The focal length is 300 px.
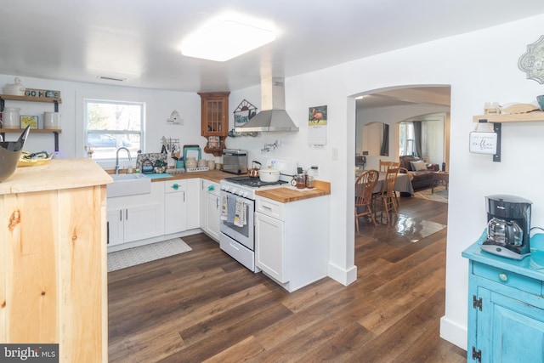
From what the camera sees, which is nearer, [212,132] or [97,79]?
[97,79]

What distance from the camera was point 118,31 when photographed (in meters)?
2.07

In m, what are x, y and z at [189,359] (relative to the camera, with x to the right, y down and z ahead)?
(-0.56, 1.21, 2.02)

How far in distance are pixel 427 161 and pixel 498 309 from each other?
9808mm

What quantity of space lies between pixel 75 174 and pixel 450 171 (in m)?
2.28

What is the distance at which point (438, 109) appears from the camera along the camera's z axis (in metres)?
7.12

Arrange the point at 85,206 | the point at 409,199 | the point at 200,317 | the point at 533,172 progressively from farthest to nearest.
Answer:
the point at 409,199
the point at 200,317
the point at 533,172
the point at 85,206

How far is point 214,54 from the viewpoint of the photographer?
96.3 inches

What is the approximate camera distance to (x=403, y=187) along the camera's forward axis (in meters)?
6.82

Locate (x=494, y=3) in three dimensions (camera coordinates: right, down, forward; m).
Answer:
(1.18, -0.94, 1.58)

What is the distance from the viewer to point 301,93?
11.2 ft

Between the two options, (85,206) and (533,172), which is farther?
(533,172)

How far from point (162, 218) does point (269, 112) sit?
2086 mm

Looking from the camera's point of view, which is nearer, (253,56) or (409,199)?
(253,56)

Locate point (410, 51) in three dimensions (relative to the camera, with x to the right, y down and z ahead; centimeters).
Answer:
(109, -103, 235)

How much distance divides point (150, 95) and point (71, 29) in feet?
8.30

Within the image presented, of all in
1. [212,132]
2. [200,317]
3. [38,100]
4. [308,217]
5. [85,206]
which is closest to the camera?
[85,206]

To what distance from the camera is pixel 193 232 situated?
14.9 feet

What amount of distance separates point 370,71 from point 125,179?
126 inches

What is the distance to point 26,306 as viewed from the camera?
94cm

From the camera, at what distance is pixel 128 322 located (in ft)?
7.93

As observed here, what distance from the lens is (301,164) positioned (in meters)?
3.50

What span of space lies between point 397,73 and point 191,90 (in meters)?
3.20
